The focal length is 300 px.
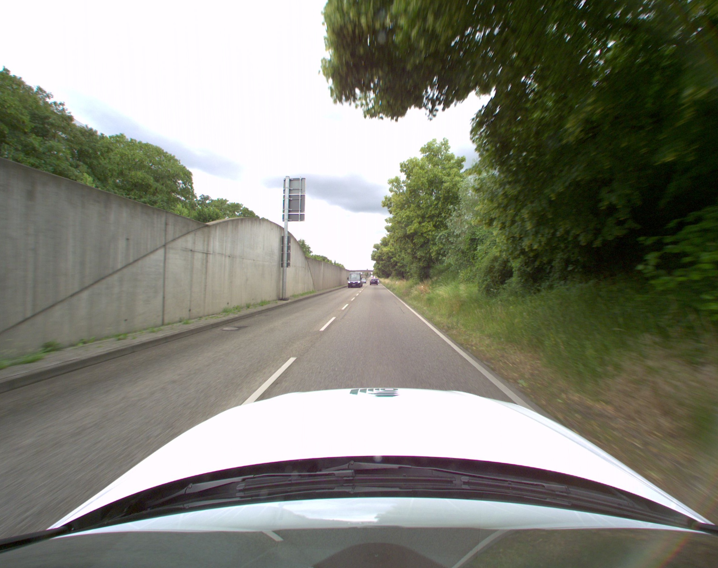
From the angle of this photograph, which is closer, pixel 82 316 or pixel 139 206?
pixel 82 316

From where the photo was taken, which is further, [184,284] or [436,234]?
[436,234]

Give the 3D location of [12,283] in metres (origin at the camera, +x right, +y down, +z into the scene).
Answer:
(-5.80, -0.02, 5.20)

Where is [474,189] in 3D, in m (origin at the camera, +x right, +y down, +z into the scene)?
(2.23, -1.78, 5.52)

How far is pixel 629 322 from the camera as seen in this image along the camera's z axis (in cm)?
448

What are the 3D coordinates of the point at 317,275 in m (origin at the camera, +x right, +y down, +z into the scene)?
(-4.25, -0.94, 30.88)

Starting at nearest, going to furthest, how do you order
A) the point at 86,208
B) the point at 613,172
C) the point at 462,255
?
the point at 613,172 < the point at 86,208 < the point at 462,255

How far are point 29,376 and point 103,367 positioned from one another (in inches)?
35.3

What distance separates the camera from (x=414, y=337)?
7.53 metres

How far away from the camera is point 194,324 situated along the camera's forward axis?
9.02 meters

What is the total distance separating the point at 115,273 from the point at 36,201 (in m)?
2.04

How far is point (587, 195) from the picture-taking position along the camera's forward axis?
20.7ft

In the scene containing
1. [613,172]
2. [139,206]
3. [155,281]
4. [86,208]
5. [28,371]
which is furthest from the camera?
[155,281]

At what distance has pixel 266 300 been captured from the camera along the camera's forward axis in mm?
16247

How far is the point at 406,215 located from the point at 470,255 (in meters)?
7.47

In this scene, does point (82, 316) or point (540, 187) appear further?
point (82, 316)

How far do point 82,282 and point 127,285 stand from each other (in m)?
1.19

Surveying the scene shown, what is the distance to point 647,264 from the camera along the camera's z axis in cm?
349

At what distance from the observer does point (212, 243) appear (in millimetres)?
11260

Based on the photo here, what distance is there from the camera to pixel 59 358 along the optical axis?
211 inches

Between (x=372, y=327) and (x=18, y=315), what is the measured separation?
7423 millimetres

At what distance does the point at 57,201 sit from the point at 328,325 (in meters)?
6.77

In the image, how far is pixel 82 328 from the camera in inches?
252
